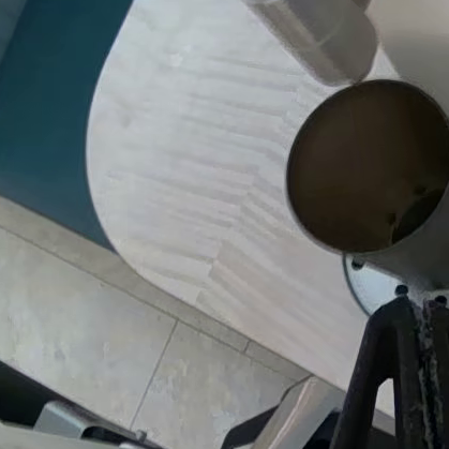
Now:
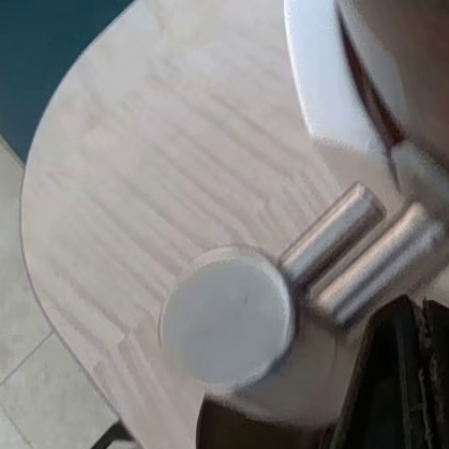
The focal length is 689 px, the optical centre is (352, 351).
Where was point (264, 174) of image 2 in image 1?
[273, 95]
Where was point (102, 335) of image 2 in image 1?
[193, 273]
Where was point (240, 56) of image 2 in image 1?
[222, 18]
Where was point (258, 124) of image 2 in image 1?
[255, 61]
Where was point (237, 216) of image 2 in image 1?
[264, 136]
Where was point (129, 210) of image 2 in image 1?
[179, 171]
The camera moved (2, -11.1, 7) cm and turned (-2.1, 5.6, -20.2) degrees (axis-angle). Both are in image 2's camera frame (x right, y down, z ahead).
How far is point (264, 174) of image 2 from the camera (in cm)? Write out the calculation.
In image 1: (273, 95)
Lens distortion: small
Without the rotation = (273, 95) rotated by (2.1, -5.6, 20.2) degrees = (304, 40)
Shift in y = 40 - 174 = -134 px
Pixels from centre = 40 - 351 = -311 px
Depth = (focal length × move down - pixels from centre × move ahead) / shift = (689 × (-11.1) - (-311) × 7) / (-134) = (-7647.9 - (-2177)) / (-134) = -5470.9 / (-134) = 40.8 cm
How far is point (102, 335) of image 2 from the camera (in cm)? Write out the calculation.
In image 1: (193, 273)
Lens distortion: small
Without the rotation = (193, 273) rotated by (2.1, -5.6, 20.2) degrees = (163, 182)
Shift in y = 182 - 335 = -153 px
Pixels from centre = 182 - 351 = -169 px
Depth = (focal length × move down - pixels from centre × move ahead) / shift = (689 × (-11.1) - (-169) × 7) / (-153) = (-7647.9 - (-1183)) / (-153) = -6464.9 / (-153) = 42.3 cm
